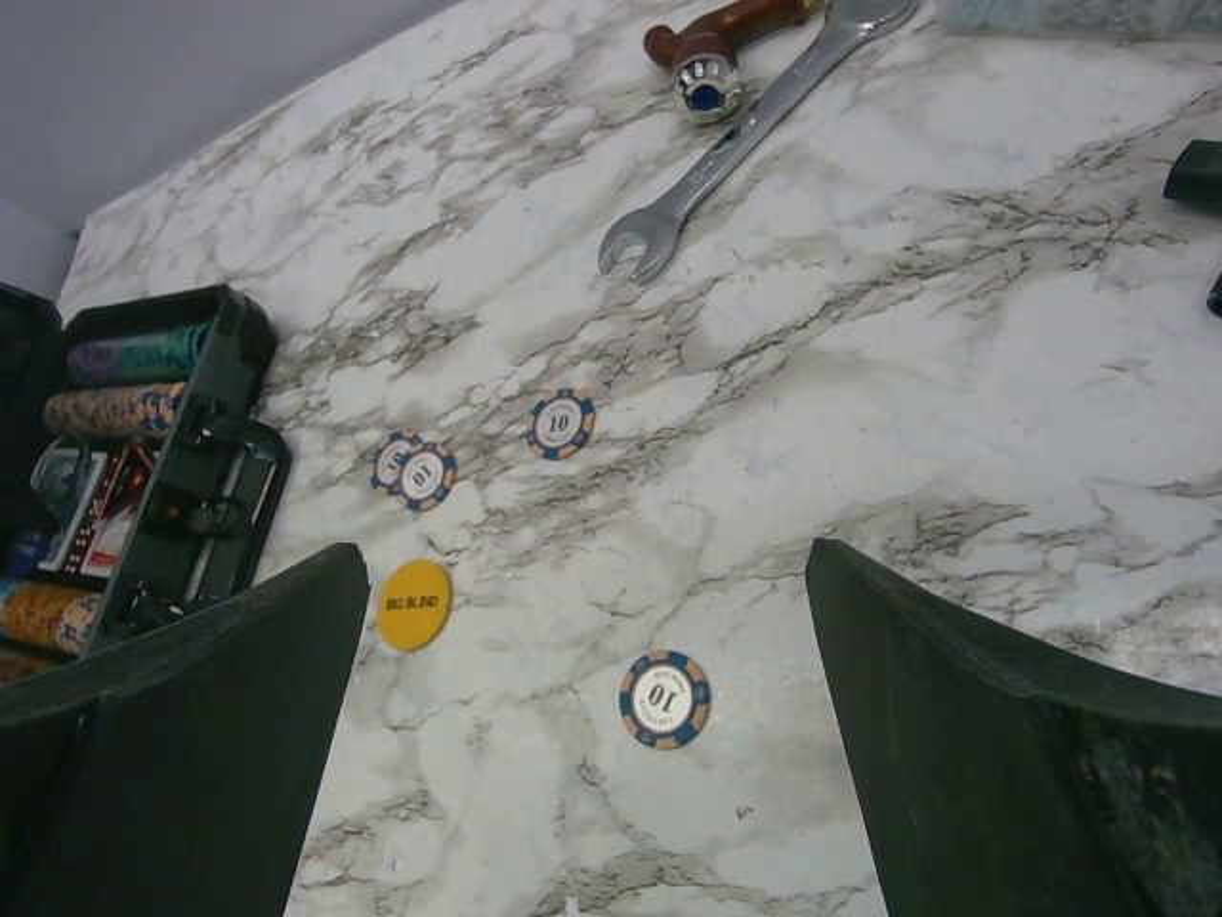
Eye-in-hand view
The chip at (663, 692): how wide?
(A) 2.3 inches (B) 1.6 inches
B
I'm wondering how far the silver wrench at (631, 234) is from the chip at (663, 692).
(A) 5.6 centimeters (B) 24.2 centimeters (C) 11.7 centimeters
B
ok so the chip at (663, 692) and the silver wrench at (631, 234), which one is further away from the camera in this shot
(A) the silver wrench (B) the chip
A
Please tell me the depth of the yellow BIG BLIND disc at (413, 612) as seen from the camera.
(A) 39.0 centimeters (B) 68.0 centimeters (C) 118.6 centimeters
A
